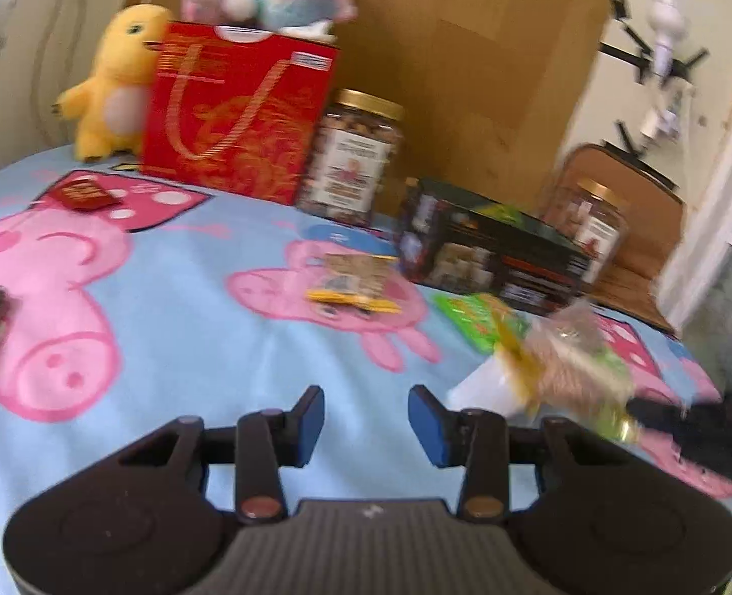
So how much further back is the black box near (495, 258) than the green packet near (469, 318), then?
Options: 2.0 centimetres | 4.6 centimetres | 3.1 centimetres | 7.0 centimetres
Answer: 4.6 centimetres
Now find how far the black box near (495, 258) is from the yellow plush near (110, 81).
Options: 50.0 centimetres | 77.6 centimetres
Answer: 50.0 centimetres
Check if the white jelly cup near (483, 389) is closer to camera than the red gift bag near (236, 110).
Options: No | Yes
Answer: Yes
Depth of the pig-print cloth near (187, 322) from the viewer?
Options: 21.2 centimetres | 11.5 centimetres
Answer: 21.2 centimetres
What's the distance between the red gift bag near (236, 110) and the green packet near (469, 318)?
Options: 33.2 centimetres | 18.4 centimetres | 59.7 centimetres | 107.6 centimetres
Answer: 33.2 centimetres
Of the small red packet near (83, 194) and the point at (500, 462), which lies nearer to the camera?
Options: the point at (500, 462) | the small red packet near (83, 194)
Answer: the point at (500, 462)
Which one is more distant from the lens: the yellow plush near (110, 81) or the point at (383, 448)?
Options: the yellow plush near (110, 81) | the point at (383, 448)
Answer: the yellow plush near (110, 81)
